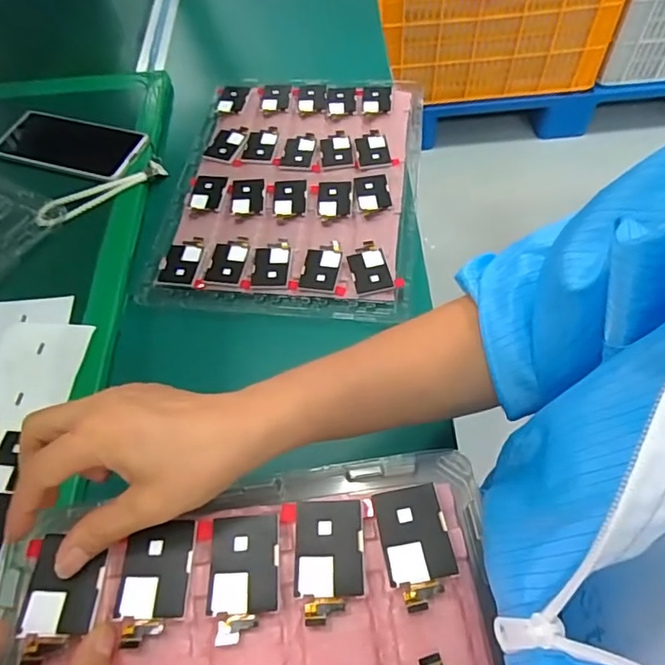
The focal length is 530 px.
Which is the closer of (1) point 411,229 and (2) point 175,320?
(2) point 175,320

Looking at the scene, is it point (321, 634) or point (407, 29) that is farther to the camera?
point (407, 29)

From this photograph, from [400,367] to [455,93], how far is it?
140.7 cm

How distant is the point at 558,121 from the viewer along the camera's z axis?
5.203 ft

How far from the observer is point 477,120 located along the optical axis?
1618 millimetres

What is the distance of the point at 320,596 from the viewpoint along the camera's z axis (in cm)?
26.0

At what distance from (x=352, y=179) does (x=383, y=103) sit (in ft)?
0.42

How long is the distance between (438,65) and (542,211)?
0.52 metres

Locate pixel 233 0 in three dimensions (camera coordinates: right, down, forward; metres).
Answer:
(-0.167, -0.557, 0.887)

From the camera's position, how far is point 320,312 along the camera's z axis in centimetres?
47.7

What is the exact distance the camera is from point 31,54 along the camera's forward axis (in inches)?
36.34

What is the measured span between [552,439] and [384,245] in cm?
29.1

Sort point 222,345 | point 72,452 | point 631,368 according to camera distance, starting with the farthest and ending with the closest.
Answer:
1. point 222,345
2. point 72,452
3. point 631,368

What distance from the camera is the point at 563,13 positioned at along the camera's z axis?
1344mm

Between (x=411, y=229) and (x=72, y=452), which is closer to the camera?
(x=72, y=452)

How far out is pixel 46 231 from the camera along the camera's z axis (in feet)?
1.69

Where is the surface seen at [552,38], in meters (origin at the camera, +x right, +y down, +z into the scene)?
(0.579, -0.772, 1.390)

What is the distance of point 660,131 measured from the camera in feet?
5.34

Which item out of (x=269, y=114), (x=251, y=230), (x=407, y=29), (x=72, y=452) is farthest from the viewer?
(x=407, y=29)

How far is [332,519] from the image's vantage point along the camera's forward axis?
11.04 inches

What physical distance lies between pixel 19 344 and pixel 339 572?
1.165ft

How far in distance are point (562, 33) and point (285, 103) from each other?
3.696 ft

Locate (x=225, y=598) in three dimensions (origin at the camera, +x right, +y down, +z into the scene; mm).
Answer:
(-53, 131, 262)
